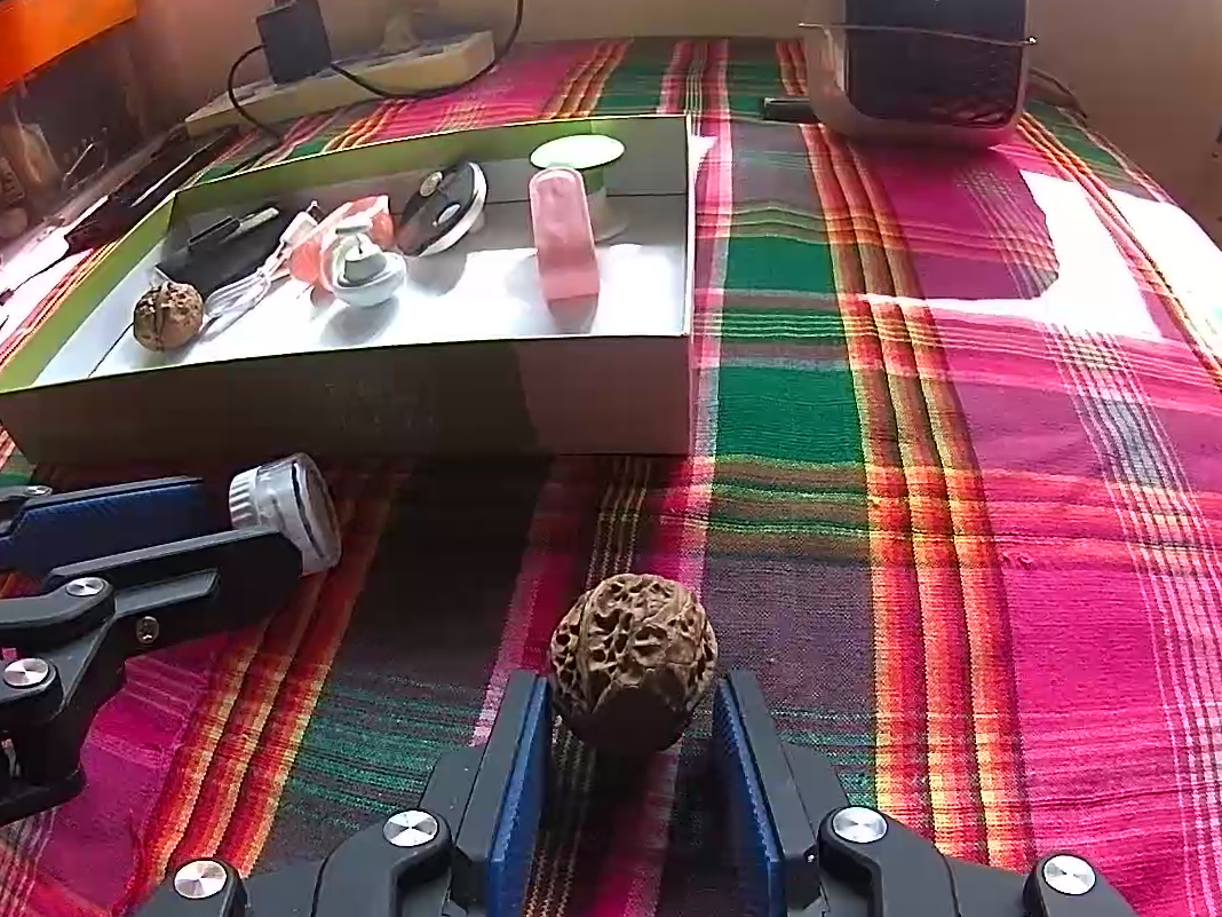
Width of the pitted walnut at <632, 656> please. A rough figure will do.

3 centimetres

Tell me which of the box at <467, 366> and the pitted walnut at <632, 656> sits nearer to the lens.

The pitted walnut

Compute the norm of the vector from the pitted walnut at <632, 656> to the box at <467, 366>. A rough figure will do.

8 centimetres

